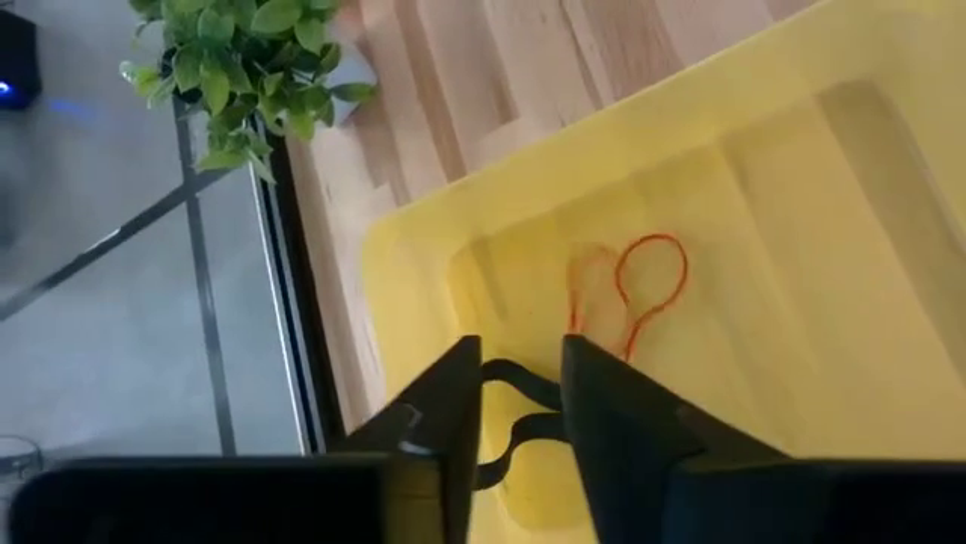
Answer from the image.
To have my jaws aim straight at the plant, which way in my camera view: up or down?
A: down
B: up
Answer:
B
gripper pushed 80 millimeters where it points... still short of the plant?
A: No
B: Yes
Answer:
B
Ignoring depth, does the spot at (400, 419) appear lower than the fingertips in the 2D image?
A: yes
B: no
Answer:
A
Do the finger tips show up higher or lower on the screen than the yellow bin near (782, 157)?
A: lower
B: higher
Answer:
A
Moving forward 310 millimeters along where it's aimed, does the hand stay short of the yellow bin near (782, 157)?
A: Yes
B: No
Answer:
B
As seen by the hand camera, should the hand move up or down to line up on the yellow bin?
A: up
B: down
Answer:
A
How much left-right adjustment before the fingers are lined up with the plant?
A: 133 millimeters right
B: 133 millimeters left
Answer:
B
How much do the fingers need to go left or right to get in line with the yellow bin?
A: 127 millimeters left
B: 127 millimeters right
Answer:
B
